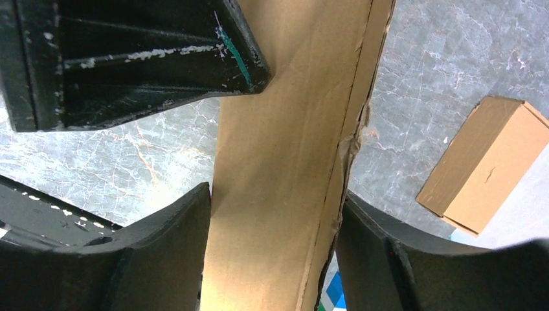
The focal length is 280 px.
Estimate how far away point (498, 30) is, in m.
0.366
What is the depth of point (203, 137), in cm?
31.3
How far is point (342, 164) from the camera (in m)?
0.131
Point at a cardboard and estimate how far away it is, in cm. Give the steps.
Pixel: (500, 142)
Opposite edges: (442, 217), (527, 104)
Apparent size = sqrt((527 - 442)^2 + (217 - 104)^2) = 141 px
Real size ≈ 17.8 cm
Distance from the camera = focal length * real size / apparent size = 280 * 17.8 / 141 = 35.3 cm
